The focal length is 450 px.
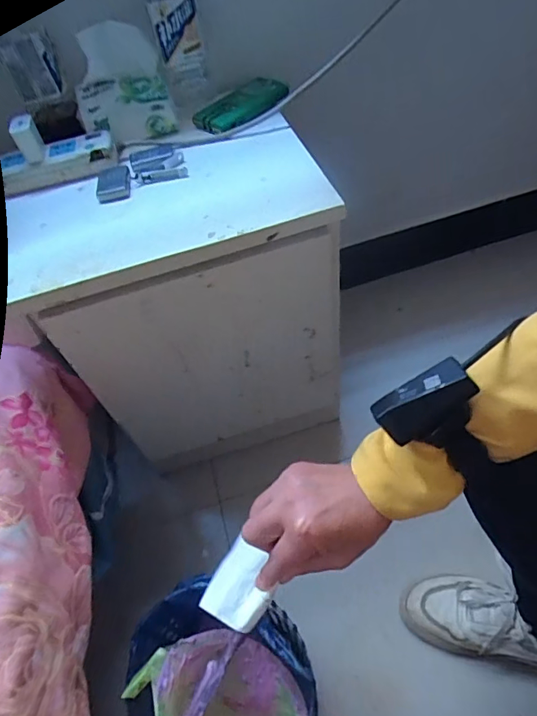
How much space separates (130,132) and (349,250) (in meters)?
0.56

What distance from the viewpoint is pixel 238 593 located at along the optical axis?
0.39 metres

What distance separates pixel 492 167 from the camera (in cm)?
94.6

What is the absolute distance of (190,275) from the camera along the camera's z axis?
50.0cm

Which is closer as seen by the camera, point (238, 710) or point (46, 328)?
point (238, 710)

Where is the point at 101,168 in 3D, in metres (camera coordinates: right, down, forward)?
(-0.214, -0.244, 0.583)

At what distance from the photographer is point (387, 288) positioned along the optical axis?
3.616 feet

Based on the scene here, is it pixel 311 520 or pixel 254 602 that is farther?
pixel 254 602

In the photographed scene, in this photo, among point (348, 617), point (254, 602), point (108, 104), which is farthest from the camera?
point (348, 617)

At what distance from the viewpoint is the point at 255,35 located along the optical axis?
582mm

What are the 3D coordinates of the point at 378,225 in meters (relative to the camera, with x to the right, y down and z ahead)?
(0.238, -0.286, 0.979)

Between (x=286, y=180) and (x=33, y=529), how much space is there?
46.0 centimetres

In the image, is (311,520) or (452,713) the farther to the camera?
(452,713)

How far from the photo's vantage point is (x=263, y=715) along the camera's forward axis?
1.351 feet

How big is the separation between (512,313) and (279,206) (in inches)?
31.24

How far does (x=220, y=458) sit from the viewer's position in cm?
88.6

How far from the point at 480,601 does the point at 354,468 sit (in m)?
0.42

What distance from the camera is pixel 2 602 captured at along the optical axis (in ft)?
1.25

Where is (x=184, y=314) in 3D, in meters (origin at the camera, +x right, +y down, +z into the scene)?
(-0.100, -0.052, 0.540)

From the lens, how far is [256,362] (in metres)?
0.64

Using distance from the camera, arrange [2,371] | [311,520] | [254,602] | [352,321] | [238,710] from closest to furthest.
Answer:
[311,520] < [254,602] < [238,710] < [2,371] < [352,321]

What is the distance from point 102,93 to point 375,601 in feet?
2.65

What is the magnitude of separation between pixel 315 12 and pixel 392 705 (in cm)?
88.2
